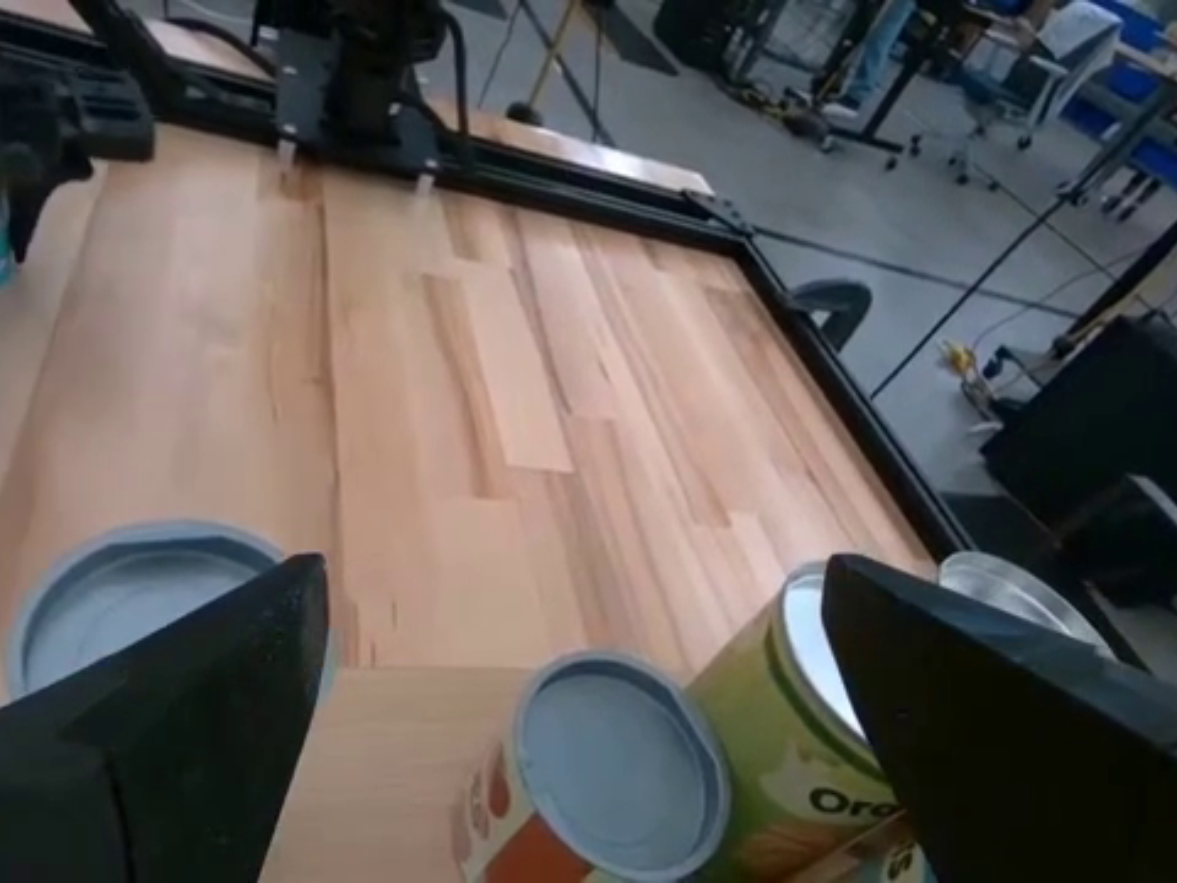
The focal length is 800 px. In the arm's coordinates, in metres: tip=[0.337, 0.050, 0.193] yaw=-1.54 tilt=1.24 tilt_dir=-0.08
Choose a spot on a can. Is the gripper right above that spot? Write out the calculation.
Can: pixel (594, 800)
Where the gripper would land: below the picture
Offset right in the picture ~ 0.049 m
Offset up in the picture ~ 0.027 m
Picture right, in the arm's axes = (cos(yaw), sin(yaw)) = (cos(-1.54), sin(-1.54)) = (0.031, -1.000)
Picture up, in the arm's axes = (-sin(yaw), cos(yaw)) = (1.000, 0.031)
Move = offset right * picture right + offset up * picture up = 0.049 * (0.031, -1.000) + 0.027 * (1.000, 0.031) = (0.029, -0.048) m
Goal = tip + move = (0.337, 0.050) + (0.029, -0.048) = (0.366, 0.002) m
Distance to move = sqrt(0.029**2 + (-0.048)**2) = 0.056 m
Lined up (within 0.02 m)? 0.056 >= 0.02, so no
